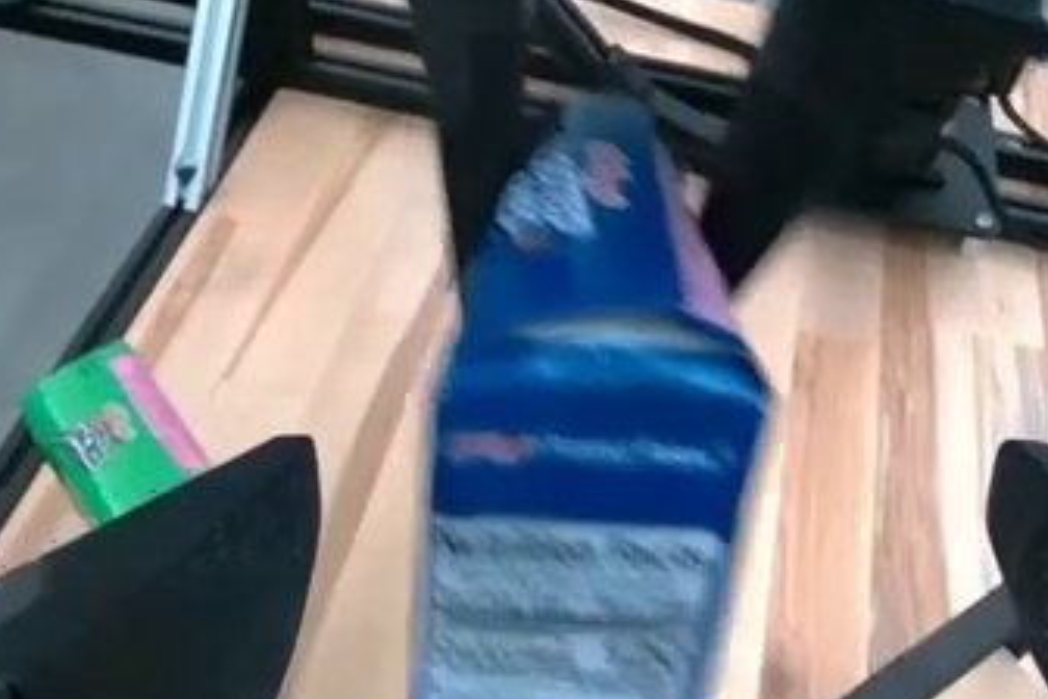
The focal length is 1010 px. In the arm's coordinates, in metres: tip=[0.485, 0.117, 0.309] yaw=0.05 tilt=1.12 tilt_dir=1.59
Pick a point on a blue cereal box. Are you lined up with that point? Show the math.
Blue cereal box: pixel (606, 394)
Going straight down, the gripper lands at: (659, 482)
Gap right in the image ≈ -0.007 m
Gap up in the image ≈ 0.004 m
Image right, in the arm's axes = (cos(yaw), sin(yaw)) = (cos(0.05), sin(0.05)) = (0.999, 0.050)
Image up, in the arm's axes = (-sin(yaw), cos(yaw)) = (-0.050, 0.999)
Move = gap right * image right + gap up * image up = -0.007 * (0.999, 0.050) + 0.004 * (-0.050, 0.999) = (-0.007, 0.004) m
New position = tip + move = (0.485, 0.117) + (-0.007, 0.004) = (0.478, 0.121) m
Length of the move = sqrt((-0.007)^2 + 0.004^2) = 0.008 m
Lined up (within 0.02 m)? 0.008 < 0.02, so yes
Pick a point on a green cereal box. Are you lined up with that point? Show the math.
Green cereal box: pixel (107, 429)
Going straight down, the gripper lands at: (659, 482)
Gap right in the image ≈ -0.141 m
Gap up in the image ≈ 0.125 m
Image right, in the arm's axes = (cos(yaw), sin(yaw)) = (cos(0.05), sin(0.05)) = (0.999, 0.050)
Image up, in the arm's axes = (-sin(yaw), cos(yaw)) = (-0.050, 0.999)
Move = gap right * image right + gap up * image up = -0.141 * (0.999, 0.050) + 0.125 * (-0.050, 0.999) = (-0.147, 0.118) m
New position = tip + move = (0.485, 0.117) + (-0.147, 0.118) = (0.338, 0.235) m
Length of the move = sqrt((-0.147)^2 + 0.118^2) = 0.189 m
Lined up (within 0.02 m)? 0.189 >= 0.02, so no
